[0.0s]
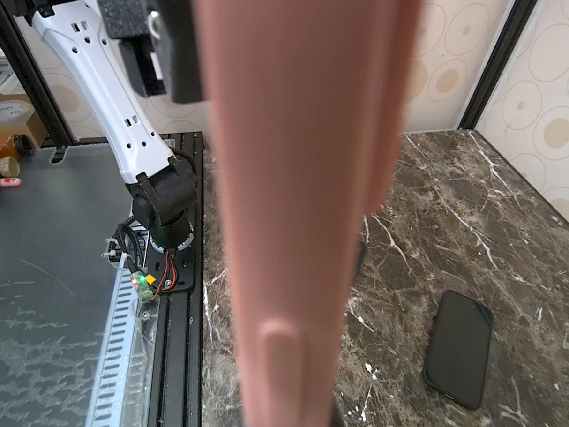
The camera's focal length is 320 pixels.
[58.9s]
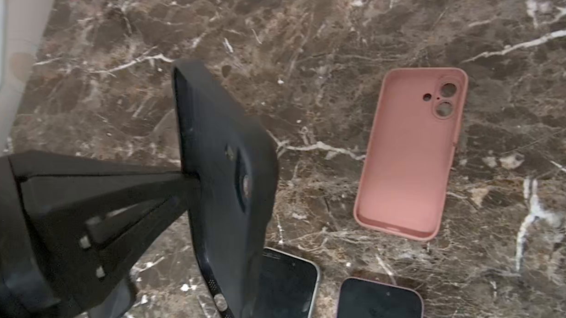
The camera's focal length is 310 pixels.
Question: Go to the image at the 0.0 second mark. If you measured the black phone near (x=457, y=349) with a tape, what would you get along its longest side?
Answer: My estimate is 15.0 cm.

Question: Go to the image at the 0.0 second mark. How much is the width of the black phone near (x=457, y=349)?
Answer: It's about 8.3 cm across.

